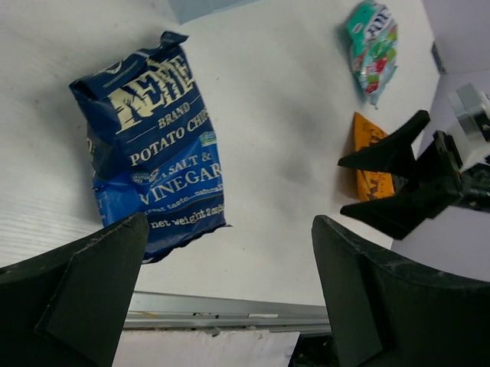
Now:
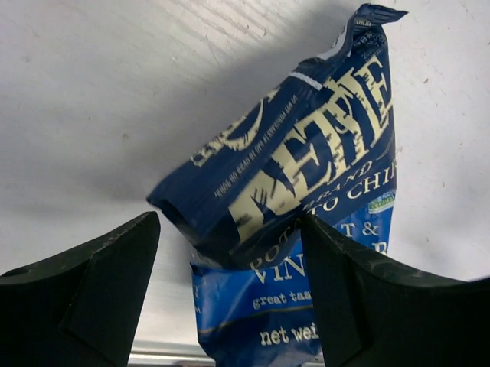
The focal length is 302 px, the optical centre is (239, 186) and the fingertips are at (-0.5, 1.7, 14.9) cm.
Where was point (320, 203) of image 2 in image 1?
[173, 129]
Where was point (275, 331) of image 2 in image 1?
[161, 221]
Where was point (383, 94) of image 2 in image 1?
[186, 72]
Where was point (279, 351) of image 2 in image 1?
[165, 230]
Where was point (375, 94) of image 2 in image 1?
[181, 71]
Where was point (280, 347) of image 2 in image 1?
[165, 228]
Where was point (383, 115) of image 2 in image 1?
[188, 82]
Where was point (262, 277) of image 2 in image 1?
[147, 201]
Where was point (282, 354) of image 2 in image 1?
[167, 232]
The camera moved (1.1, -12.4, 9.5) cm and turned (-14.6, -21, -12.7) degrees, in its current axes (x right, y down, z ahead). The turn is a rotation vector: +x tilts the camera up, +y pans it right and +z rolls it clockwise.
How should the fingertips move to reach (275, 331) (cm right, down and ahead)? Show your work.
Match in image 1: (161, 221)
Lens distortion: small
Without the rotation = (161, 221) rotated by (14.6, 21, 12.7) degrees = (276, 138)
Shift in y = 138 − 331 = -193 px
Pixels from centre = 138 − 186 = -48 px
Depth = (focal length × move down − pixels from centre × move ahead) ÷ shift = (302 × (-12.4) − (-48) × 9.5) ÷ (-193) = (-3744.8 − (-456)) ÷ (-193) = -3288.8 ÷ (-193) = 17.0 cm
Right of the camera = (x − centre x) × depth ÷ focal length = (275 − 239) × 17.0 ÷ 302 = 2.0 cm
Down from the camera = (y − centre y) × depth ÷ focal length = (331 − 186) × 17.0 ÷ 302 = 8.2 cm
From the fingertips = (right, down, depth) − fingertips = (2.0, 8.2, 17.0) − (-0.5, 1.7, 14.9) = (2.5, 6.5, 2.1) cm
Is that point where the fingertips would close? no
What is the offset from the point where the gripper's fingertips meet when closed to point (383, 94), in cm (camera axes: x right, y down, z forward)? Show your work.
Match in image 1: (186, 72)
Lens distortion: small
Without the rotation = (186, 72) rotated by (14.6, 21, 12.7) degrees = (339, -29)
Shift in y = -29 − 94 = -123 px
Pixels from centre = -29 − 186 = -215 px
Depth = (focal length × move down − pixels from centre × move ahead) ÷ shift = (302 × (-12.4) − (-215) × 9.5) ÷ (-123) = (-3744.8 − (-2042.5)) ÷ (-123) = -1702.3 ÷ (-123) = 13.8 cm
Right of the camera ≈ 6.7 cm
Down from the camera ≈ -4.3 cm
From the fingertips = (right, down, depth) − fingertips = (6.7, -4.3, 13.8) − (-0.5, 1.7, 14.9) = (7.2, -6.0, -1.1) cm
Is that point where the fingertips would close? no
